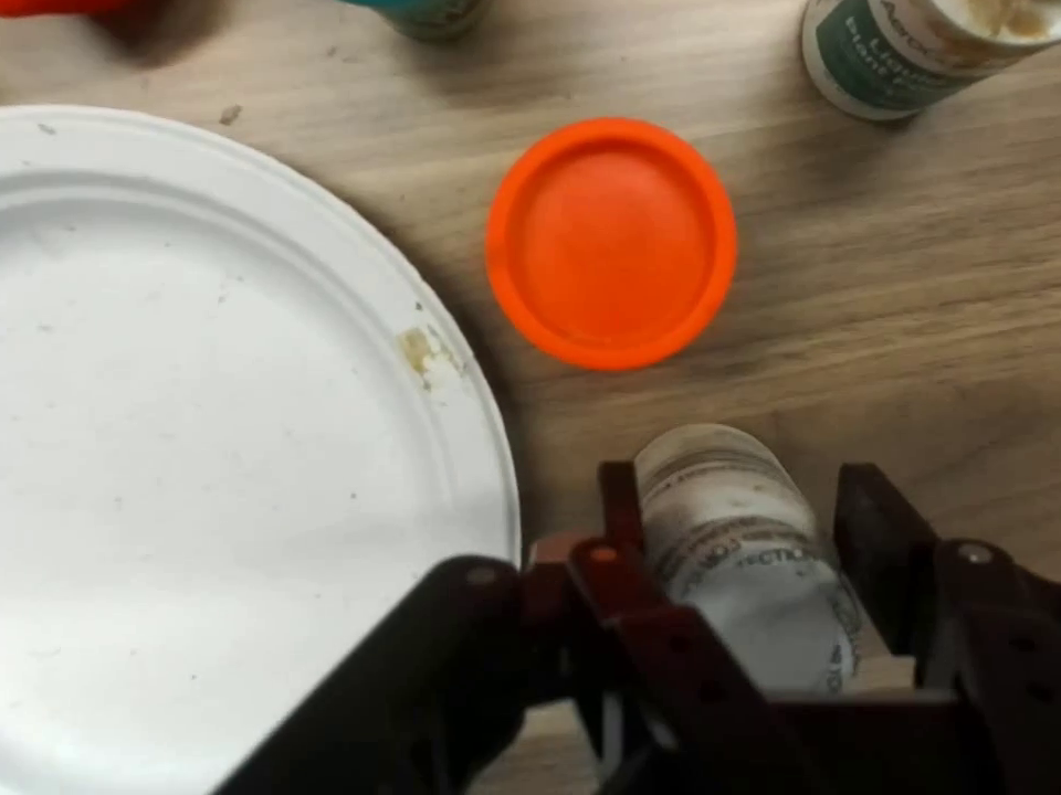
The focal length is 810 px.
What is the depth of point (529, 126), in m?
0.214
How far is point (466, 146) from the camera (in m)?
0.215
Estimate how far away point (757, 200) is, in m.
0.215
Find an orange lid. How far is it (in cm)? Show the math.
Pixel: (612, 233)
Endpoints: (611, 118), (611, 369)
Apparent size = 369 - 118 = 251 px
Actual size ≈ 5.0 cm
Depth = focal length × actual size / apparent size = 810 × 5.0 / 251 = 16.1 cm
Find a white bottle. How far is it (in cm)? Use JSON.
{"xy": [735, 564], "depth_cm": 15.1}
